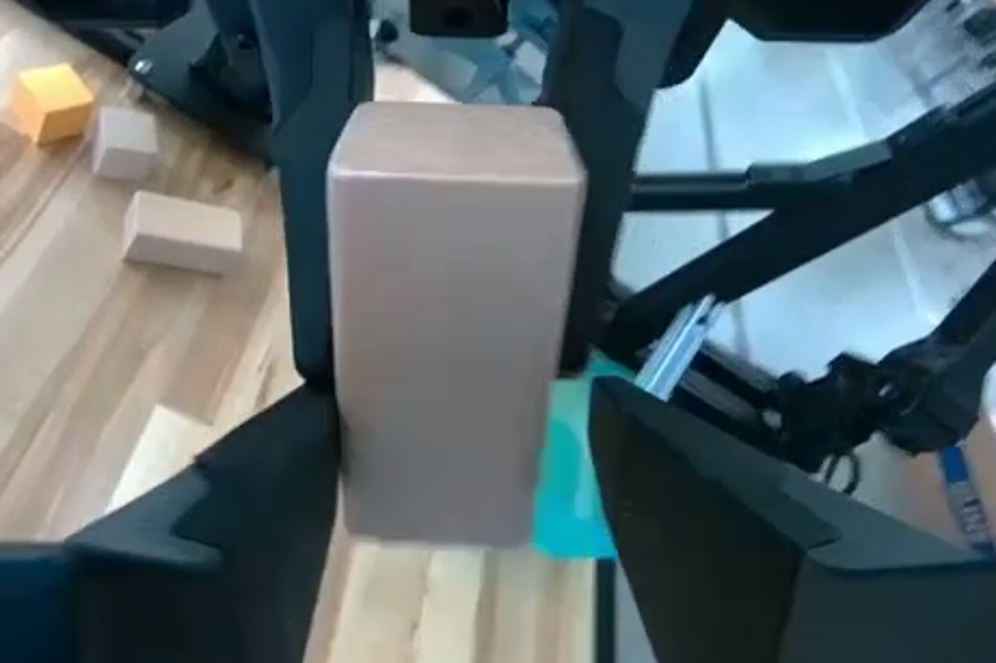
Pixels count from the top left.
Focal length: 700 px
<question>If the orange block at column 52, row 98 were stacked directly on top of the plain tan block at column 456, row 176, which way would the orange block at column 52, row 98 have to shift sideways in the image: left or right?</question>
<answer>Right.</answer>
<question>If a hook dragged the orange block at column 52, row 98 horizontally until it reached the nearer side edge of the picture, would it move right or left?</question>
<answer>Left.</answer>
